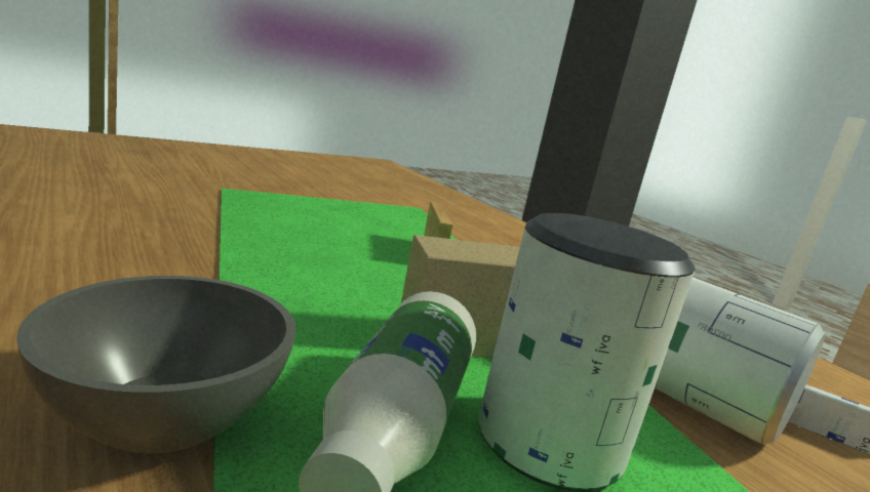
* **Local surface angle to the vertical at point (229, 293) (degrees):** 6
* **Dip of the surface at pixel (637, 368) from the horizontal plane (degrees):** 90
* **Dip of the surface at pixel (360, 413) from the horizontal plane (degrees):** 27
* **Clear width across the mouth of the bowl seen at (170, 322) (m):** 0.094
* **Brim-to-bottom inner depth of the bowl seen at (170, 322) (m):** 0.041
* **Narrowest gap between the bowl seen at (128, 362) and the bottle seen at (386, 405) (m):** 0.022
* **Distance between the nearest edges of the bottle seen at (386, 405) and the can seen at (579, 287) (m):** 0.012
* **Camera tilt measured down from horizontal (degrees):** 17
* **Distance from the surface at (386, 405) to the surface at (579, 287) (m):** 0.087
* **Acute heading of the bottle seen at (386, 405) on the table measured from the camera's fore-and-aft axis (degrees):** 10
